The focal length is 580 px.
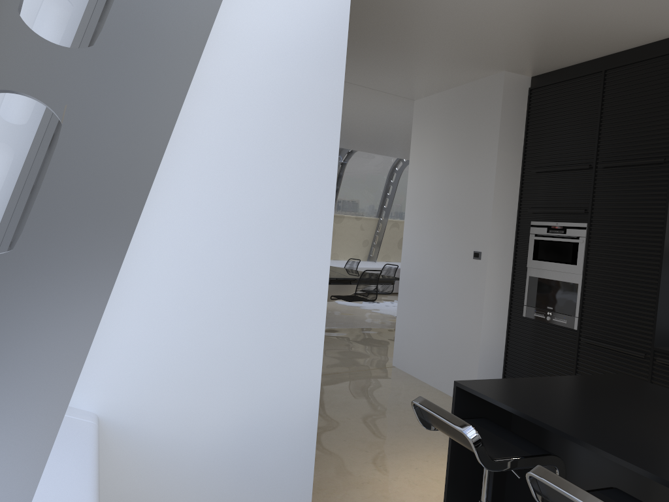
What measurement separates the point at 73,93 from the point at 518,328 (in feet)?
15.4

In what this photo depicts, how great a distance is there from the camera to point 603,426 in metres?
2.04

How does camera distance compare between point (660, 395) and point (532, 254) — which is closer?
point (660, 395)

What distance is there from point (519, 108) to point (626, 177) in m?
1.24

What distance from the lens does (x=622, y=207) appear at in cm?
408

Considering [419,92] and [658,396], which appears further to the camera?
[419,92]

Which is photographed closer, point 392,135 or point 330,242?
point 330,242

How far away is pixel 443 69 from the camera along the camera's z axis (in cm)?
500

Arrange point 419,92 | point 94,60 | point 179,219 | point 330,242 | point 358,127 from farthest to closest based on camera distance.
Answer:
point 358,127 → point 419,92 → point 330,242 → point 179,219 → point 94,60

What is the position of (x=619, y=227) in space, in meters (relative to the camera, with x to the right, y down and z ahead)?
(2.02, -0.16, 4.11)

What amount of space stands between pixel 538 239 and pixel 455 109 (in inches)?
61.1

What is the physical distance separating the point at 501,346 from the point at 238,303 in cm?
320

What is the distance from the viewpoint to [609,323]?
13.6 feet

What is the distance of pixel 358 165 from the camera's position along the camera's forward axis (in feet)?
40.6

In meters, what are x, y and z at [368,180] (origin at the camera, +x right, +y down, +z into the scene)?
(0.74, -1.54, 12.69)

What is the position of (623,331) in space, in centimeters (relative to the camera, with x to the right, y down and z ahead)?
(201, 56, 402)

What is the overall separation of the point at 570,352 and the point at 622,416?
2.39m

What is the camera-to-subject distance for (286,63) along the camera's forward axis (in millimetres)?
2598

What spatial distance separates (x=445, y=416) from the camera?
205cm

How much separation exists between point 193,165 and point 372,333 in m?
6.12

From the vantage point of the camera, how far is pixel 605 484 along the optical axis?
217 centimetres

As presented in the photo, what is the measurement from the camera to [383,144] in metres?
9.72

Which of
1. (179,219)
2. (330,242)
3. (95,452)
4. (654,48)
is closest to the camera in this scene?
(95,452)
